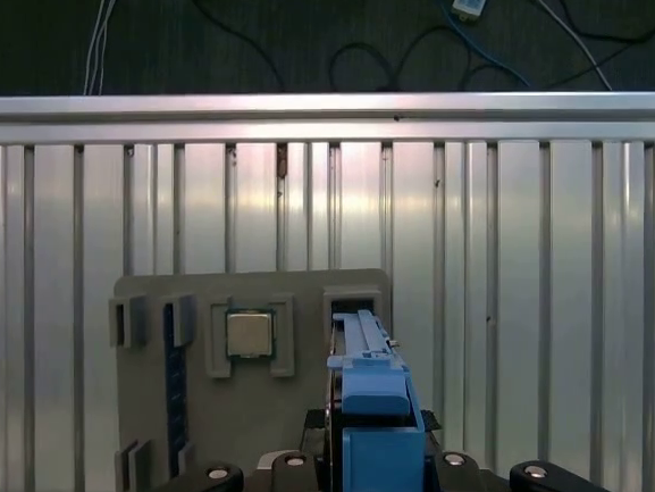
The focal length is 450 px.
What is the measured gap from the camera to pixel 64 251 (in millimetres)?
353

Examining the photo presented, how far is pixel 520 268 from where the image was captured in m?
0.337

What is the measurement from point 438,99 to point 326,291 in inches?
6.63

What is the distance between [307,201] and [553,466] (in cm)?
26.3

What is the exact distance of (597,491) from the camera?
0.100 meters

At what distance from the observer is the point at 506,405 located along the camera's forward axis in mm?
334

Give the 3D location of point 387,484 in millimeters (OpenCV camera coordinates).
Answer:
(16, 63, 116)

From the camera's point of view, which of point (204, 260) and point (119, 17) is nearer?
point (204, 260)

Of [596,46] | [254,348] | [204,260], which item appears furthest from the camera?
[596,46]

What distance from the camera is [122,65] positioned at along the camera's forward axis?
1221 millimetres

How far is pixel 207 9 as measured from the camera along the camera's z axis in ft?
3.973

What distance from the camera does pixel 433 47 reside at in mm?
1181

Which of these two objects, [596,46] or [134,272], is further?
[596,46]

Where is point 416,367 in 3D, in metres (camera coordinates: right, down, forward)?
(0.067, 0.092, 0.337)

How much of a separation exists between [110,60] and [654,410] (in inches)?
53.98

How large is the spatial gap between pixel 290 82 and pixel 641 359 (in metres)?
1.060

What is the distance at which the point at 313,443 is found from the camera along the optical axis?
0.419 ft

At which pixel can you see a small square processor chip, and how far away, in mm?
(250, 333), 323 mm
